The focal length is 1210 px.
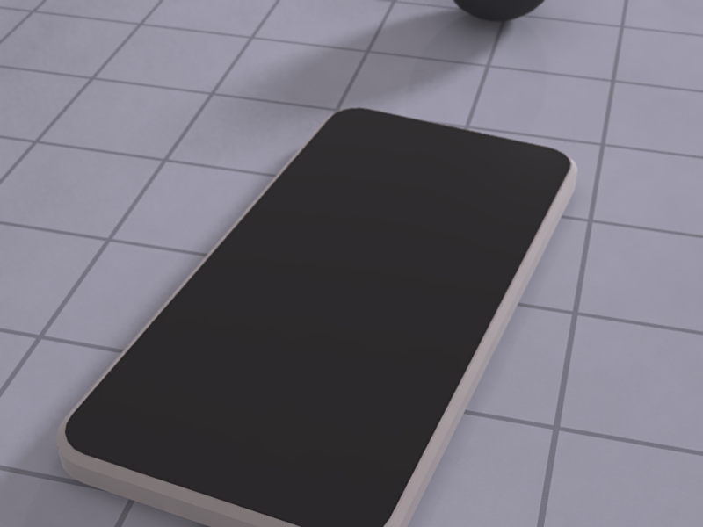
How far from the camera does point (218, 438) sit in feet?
0.82

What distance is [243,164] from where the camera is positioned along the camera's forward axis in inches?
13.79

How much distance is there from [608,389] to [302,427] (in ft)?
0.24

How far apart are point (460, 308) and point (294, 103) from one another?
121 millimetres

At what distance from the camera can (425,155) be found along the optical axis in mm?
339

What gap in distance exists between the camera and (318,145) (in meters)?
0.34

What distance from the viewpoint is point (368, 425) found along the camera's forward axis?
0.25m

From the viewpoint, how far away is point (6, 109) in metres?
0.38

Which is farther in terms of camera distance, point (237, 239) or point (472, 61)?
point (472, 61)

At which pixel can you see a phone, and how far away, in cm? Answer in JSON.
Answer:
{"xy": [328, 331], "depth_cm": 27.8}

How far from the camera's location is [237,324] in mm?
280

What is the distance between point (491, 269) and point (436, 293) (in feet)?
0.06

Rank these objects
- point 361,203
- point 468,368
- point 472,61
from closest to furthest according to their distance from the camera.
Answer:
point 468,368
point 361,203
point 472,61

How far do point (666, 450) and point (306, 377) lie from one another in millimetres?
79

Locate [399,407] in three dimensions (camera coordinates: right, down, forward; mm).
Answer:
(10, 31, 258)

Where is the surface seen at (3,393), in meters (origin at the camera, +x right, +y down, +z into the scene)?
(-0.079, 0.029, 0.273)

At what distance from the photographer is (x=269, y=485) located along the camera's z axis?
9.44 inches

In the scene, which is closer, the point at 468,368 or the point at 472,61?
the point at 468,368
